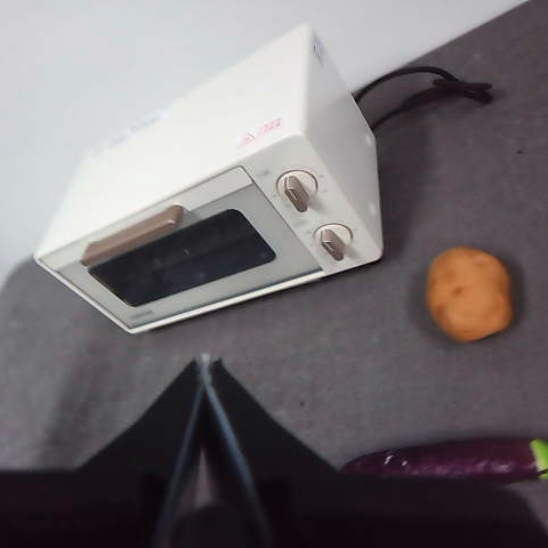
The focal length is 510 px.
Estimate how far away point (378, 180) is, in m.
0.602
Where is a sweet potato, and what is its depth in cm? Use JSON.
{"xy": [469, 296], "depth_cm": 42.1}
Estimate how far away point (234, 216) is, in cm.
51.6
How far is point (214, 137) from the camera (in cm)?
52.2
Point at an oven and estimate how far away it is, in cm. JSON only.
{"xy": [217, 210], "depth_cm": 51.4}
